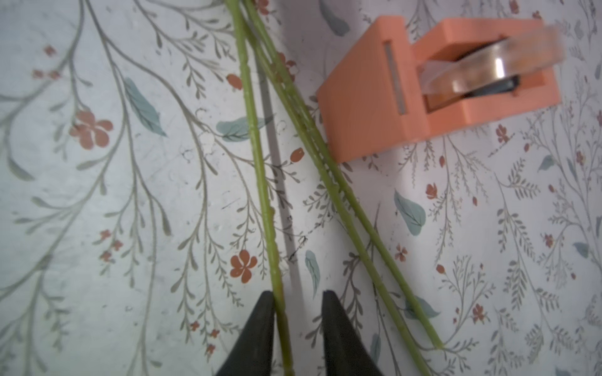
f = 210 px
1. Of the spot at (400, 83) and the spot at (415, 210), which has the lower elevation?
The spot at (415, 210).
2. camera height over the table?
Roughly 5 inches.
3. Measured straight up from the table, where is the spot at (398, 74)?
Roughly 2 inches.
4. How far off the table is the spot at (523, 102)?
Roughly 2 inches.
